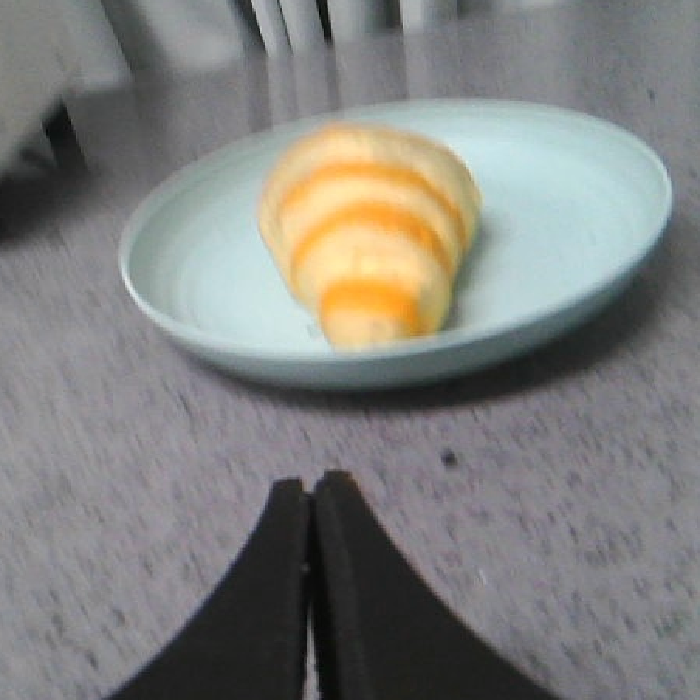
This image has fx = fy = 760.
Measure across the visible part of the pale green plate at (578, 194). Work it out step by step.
Real size ≈ 18.5 cm
Opposite edges: (127, 285), (672, 202)
Size in pixels = sqrt((672 - 127)^2 + (285 - 202)^2) = 551 px
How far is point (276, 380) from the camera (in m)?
0.228
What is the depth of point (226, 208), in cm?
34.8
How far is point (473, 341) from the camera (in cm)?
20.4
